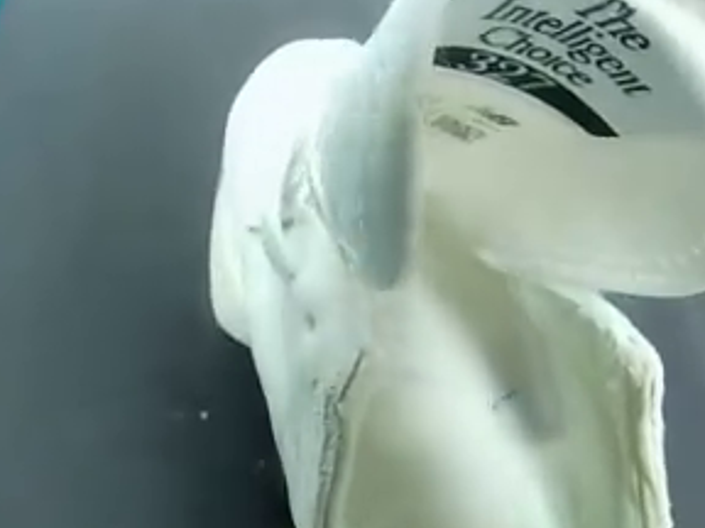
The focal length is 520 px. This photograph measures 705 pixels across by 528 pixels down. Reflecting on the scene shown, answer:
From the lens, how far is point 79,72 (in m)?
0.272

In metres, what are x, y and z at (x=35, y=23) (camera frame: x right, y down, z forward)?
(-0.231, -0.195, 0.307)

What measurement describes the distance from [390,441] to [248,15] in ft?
0.883

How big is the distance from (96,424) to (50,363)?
1.41 inches

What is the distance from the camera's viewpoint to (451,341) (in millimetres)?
166

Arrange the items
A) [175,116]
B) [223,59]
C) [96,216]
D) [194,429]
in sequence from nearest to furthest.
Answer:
[194,429], [96,216], [175,116], [223,59]

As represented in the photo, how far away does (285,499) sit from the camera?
0.540 feet

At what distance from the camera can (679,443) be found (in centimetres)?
18.0

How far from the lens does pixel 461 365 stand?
0.541 ft

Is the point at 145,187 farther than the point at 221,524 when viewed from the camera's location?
Yes

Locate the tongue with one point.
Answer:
(578, 128)

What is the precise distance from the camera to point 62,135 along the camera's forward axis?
9.65 inches

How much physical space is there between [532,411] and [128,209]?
18.9 cm

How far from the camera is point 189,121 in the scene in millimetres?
249

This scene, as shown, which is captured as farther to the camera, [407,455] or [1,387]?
[1,387]

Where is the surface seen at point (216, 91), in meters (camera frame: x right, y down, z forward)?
(-0.070, -0.094, 0.260)

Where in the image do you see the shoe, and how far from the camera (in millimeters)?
(505, 421), 160 millimeters

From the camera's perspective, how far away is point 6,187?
0.229 meters

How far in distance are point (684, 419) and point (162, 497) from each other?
0.713 feet
